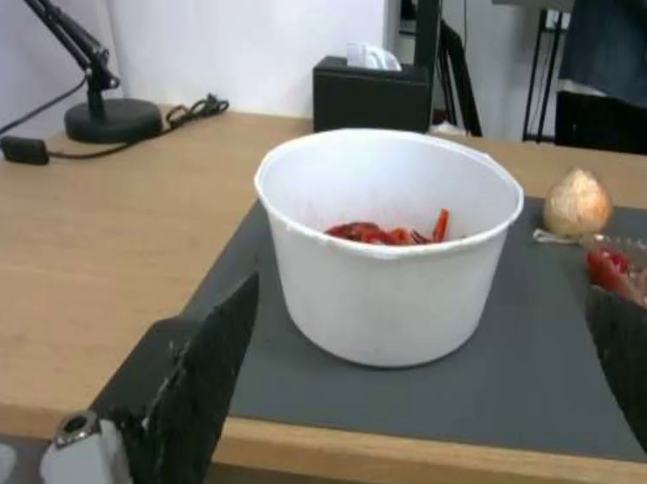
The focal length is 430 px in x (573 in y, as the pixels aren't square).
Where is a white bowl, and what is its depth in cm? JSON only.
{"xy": [375, 304], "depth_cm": 30.3}
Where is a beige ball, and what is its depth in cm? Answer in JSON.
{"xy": [579, 206], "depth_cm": 50.9}
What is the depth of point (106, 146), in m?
0.661
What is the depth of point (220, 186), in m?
0.585
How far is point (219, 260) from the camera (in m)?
0.440
